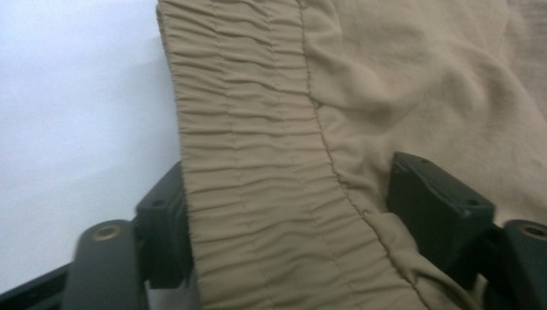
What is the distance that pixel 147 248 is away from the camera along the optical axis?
67 mm

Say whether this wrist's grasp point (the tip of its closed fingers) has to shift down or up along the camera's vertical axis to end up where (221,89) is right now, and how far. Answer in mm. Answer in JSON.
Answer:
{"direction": "up", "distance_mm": 28}

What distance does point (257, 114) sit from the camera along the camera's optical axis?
0.302ft

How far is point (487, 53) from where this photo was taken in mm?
151

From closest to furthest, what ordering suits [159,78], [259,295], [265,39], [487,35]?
[259,295], [265,39], [159,78], [487,35]

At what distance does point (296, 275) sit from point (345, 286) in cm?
1.4

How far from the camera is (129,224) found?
0.065 metres

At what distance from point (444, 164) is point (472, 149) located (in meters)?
0.021

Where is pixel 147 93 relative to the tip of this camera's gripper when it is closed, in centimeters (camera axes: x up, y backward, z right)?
(3.4, -0.6, -6.4)

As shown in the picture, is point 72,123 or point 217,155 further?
point 72,123

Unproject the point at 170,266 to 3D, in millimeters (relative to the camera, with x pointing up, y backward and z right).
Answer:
(-27, -69, -25)

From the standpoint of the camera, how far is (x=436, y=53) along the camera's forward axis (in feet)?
0.432

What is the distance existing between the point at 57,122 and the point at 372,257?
122mm

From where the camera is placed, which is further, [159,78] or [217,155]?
[159,78]

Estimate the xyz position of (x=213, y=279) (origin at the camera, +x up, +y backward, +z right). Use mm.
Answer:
(-32, -72, -16)

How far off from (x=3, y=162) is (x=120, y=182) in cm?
3.8

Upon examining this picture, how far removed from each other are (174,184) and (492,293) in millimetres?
83

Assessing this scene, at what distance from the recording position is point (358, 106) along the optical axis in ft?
0.356

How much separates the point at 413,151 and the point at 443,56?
0.183 feet

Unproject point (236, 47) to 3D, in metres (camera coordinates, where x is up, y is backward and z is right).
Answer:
(0.037, -0.095, -0.013)

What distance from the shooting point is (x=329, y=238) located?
8.3cm

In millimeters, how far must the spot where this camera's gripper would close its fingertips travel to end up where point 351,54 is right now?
58

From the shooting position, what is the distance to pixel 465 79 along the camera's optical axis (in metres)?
0.131

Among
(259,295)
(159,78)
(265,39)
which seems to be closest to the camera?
(259,295)

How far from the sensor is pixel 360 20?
128mm

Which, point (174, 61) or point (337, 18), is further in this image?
point (337, 18)

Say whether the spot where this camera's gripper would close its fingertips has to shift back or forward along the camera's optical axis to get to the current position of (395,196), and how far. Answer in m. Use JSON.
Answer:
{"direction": "back", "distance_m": 0.021}
